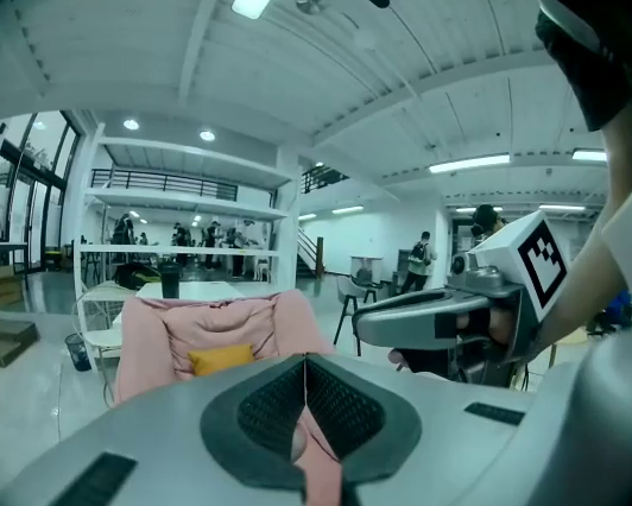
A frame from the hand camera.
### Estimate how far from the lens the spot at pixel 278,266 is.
~2.25 m

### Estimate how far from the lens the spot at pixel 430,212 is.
~3.98 m

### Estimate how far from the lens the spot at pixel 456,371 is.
~0.12 m

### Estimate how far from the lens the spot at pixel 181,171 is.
~1.60 m

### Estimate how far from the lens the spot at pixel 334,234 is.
~5.69 m

